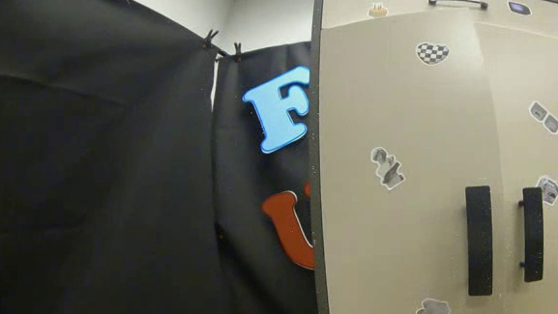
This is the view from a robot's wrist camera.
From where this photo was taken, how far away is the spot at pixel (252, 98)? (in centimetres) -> 116.8
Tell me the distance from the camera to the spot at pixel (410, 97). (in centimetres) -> 41.5
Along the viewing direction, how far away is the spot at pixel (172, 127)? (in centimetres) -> 96.5
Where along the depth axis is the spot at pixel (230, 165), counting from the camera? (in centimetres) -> 112.7
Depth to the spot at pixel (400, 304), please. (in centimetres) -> 34.8
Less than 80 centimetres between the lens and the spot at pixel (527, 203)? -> Yep
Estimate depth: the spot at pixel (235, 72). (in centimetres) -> 120.7
